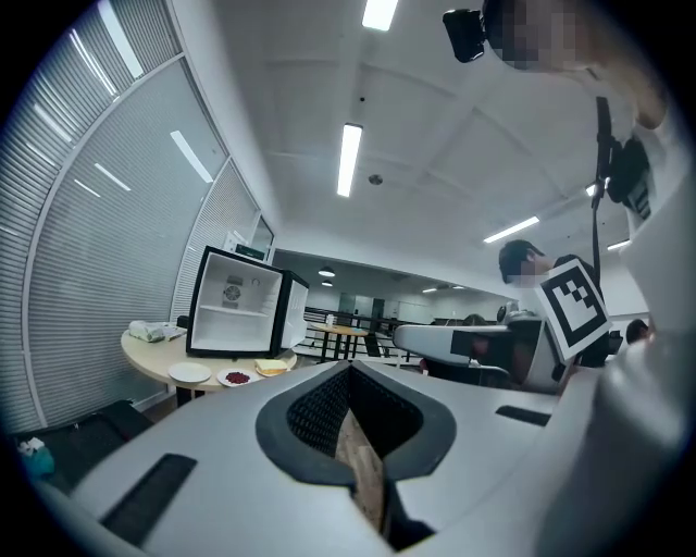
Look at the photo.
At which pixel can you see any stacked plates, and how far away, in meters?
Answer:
No stacked plates in view, so I can't say.
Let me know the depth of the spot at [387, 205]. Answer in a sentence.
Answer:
Seen from the camera, the spot at [387, 205] lies at a depth of 3.34 m.
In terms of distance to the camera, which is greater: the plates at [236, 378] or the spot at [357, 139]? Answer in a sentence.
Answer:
Given the plates at [236, 378] and the spot at [357, 139], the farther one from the lens is the spot at [357, 139].
